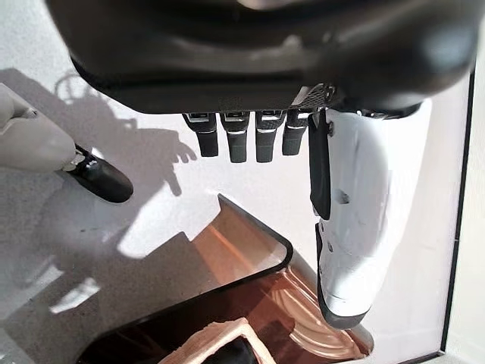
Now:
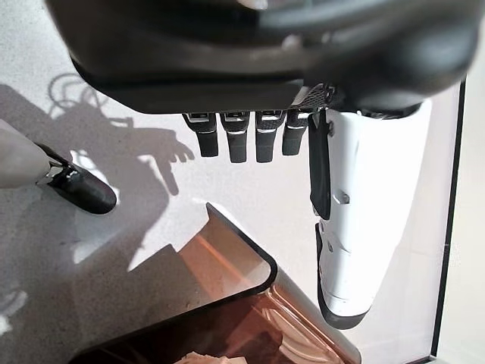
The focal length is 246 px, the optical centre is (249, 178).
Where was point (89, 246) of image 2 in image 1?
[107, 233]
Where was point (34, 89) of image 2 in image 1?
[53, 82]
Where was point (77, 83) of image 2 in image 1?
hidden
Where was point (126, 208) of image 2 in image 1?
[142, 197]
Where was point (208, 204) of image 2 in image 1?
[219, 195]
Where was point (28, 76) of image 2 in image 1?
[50, 69]
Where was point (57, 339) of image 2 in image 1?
[78, 322]
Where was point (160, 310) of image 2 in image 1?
[174, 297]
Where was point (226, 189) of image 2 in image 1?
[237, 181]
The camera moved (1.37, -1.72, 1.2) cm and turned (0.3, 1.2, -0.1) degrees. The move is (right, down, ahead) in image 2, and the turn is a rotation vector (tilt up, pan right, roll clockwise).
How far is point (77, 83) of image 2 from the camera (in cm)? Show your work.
Same point in image 1: hidden, so can't triangulate
Depth by eye ≈ 45.3 cm
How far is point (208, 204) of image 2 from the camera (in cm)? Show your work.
Same point in image 1: (219, 195)
Lens distortion: small
With the camera's turn undone = (219, 195) rotated by (-0.3, -1.2, 0.1) degrees = (214, 196)
Shift in y = 196 − 204 = -8 px, too small to triangulate
Depth by eye ≈ 59.0 cm
